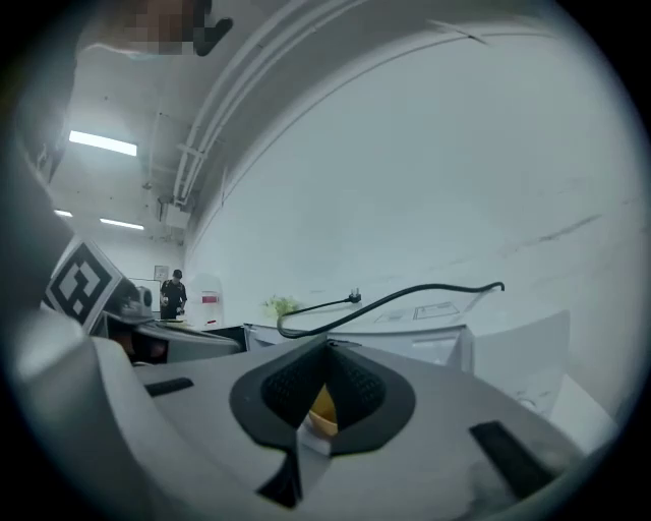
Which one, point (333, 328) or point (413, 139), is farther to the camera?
point (413, 139)

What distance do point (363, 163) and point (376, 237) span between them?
1.029 feet

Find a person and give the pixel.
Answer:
(175,293)

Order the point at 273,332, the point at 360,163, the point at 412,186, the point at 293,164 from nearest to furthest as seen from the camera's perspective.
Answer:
1. the point at 273,332
2. the point at 412,186
3. the point at 360,163
4. the point at 293,164

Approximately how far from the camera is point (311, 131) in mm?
779

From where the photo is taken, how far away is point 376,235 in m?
0.472

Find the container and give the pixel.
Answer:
(321,407)

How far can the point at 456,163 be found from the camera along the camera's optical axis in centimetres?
33.7

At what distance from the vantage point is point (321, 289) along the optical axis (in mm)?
570

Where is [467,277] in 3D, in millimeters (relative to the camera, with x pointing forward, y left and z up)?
(304, -355, -46)

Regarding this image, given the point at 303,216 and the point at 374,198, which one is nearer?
the point at 374,198

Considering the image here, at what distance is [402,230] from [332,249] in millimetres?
255

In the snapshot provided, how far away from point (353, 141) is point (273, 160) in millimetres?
707

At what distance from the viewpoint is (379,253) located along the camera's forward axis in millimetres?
458

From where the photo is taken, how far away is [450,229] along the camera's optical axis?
0.344 m

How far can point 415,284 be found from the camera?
38.1 cm

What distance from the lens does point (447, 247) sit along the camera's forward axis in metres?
0.345

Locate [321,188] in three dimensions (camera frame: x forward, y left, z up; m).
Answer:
(0.649, 0.018, 0.314)

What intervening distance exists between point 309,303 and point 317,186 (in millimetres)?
517
